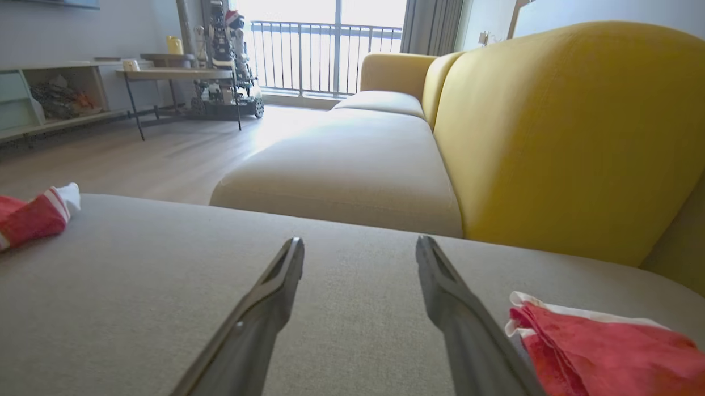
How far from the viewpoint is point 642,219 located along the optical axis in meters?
0.405

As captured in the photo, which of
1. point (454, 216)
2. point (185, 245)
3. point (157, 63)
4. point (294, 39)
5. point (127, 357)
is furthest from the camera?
point (294, 39)

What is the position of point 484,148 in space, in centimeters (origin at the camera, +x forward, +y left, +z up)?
(54.3, -25.5, 9.5)

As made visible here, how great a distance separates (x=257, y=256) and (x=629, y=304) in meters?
0.413

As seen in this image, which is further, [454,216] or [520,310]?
[454,216]

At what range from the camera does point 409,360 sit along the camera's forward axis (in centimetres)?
21.6

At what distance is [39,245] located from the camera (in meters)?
0.315

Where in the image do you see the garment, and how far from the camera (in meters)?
(603, 352), 0.186 meters

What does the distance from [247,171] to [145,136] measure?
1968mm

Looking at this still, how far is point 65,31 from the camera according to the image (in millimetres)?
1920

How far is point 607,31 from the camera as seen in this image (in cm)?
36.8

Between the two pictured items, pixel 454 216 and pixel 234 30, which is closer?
pixel 454 216

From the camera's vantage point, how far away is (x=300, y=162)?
68.6 cm

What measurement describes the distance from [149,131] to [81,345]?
2506 millimetres

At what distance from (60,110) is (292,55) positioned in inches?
92.41

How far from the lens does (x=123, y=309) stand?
0.240 m

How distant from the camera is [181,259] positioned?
305 millimetres

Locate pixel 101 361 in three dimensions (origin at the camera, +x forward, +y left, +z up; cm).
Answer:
(19.8, 18.3, -12.0)
